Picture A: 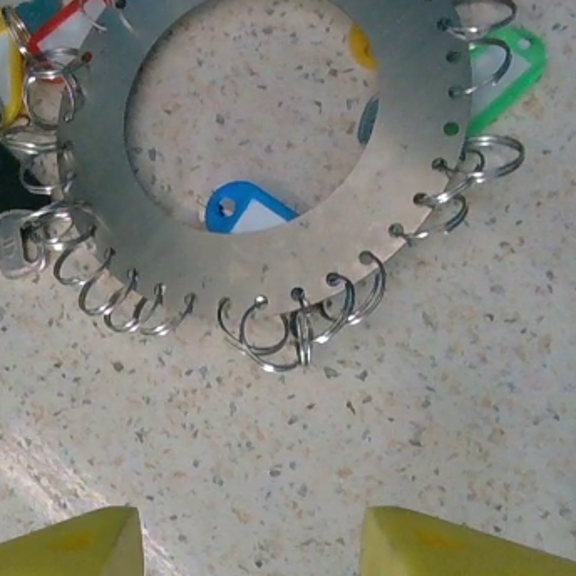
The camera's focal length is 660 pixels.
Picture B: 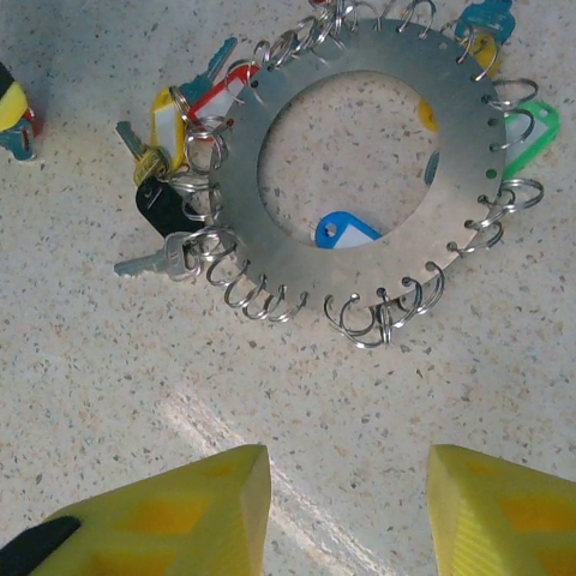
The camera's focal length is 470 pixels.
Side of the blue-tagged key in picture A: left.
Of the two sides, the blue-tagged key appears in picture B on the left.
